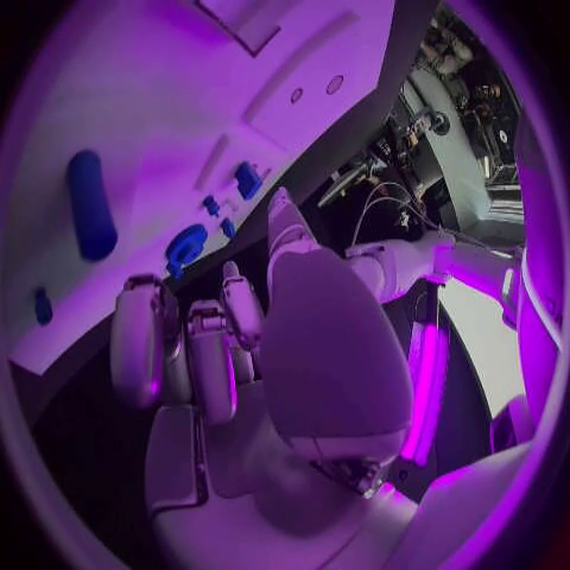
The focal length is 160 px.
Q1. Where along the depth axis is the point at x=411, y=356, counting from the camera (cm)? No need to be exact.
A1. 41

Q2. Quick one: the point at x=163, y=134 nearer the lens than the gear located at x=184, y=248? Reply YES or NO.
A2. YES

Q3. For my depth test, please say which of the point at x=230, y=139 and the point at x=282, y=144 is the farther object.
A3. point at x=282, y=144

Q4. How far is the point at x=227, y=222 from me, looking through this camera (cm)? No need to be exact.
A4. 24

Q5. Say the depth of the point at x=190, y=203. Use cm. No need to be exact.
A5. 14

